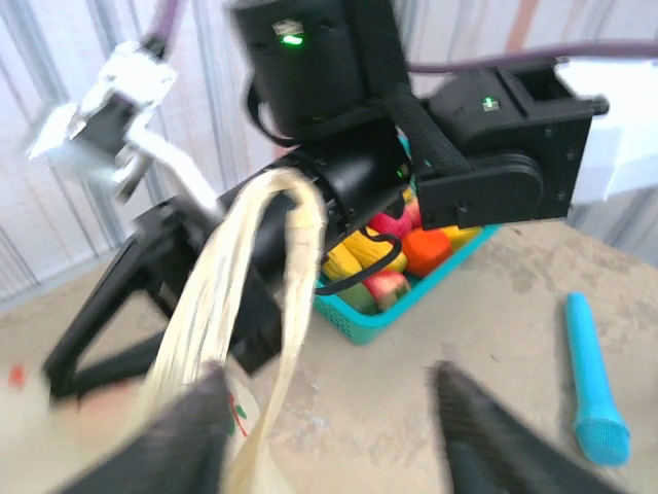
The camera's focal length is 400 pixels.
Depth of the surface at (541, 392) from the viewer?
Around 0.481 metres
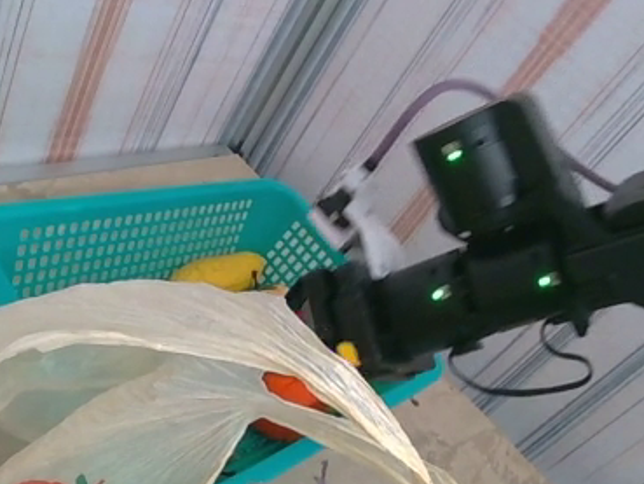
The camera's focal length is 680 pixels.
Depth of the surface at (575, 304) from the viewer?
Around 0.374 metres
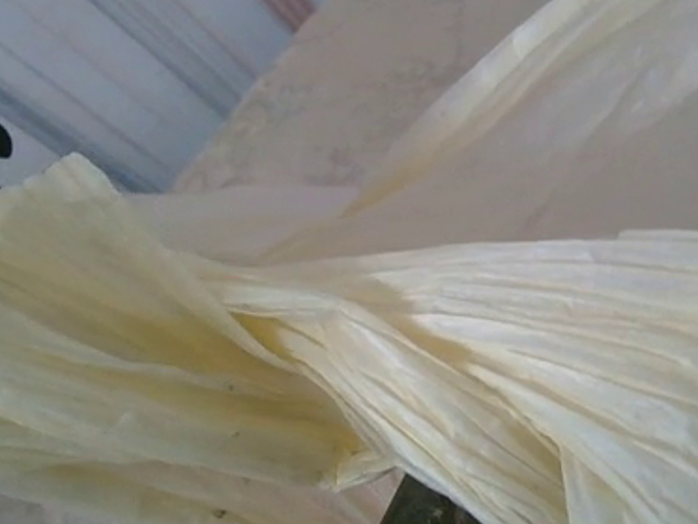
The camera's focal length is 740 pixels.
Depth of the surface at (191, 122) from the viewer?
Around 0.704 metres
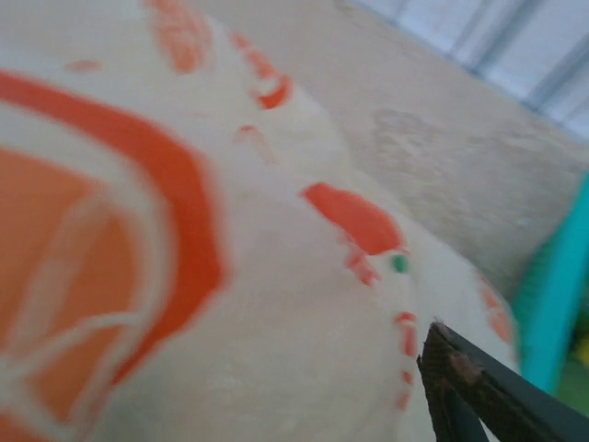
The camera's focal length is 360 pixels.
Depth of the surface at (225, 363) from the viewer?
Around 0.117 metres
